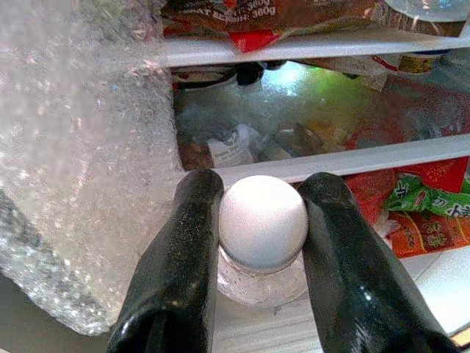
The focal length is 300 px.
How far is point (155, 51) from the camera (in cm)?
20.5
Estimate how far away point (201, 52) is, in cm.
21.6
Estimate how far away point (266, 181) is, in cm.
9.3
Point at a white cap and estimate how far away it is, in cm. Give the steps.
Position in the image: (263, 220)
Edges: (263, 176), (263, 272)
Size in the image = 272 − 176 = 96 px
True size ≈ 2.9 cm
Depth = focal length × true size / size in the image = 300 × 2.9 / 96 = 9.1 cm
